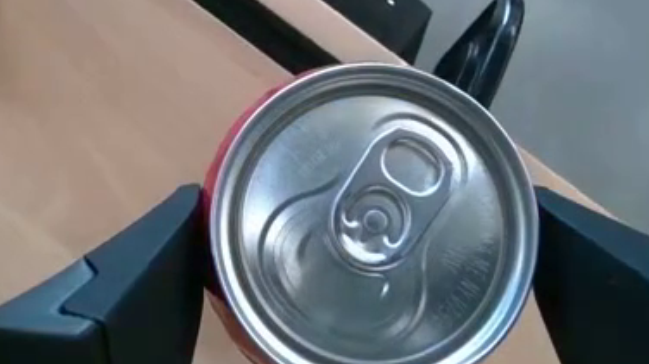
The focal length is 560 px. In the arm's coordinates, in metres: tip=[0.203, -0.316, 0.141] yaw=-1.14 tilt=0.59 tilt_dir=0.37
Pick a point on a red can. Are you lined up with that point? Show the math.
Red can: pixel (370, 233)
Spot straight below the gripper: (380, 212)
Error right in the image ~ -0.004 m
Error up in the image ~ -0.005 m
Image right, in the arm's axes = (cos(yaw), sin(yaw)) = (cos(-1.14), sin(-1.14)) = (0.418, -0.909)
Image up, in the arm's axes = (-sin(yaw), cos(yaw)) = (0.909, 0.418)
Move = error right * image right + error up * image up = -0.004 * (0.418, -0.909) + (-0.005) * (0.909, 0.418) = (-0.006, 0.002) m
Goal = tip + move = (0.203, -0.316) + (-0.006, 0.002) = (0.197, -0.314) m
Distance to move = sqrt((-0.006)**2 + 0.002**2) = 0.006 m
Lined up (within 0.02 m)? 0.006 < 0.02, so yes
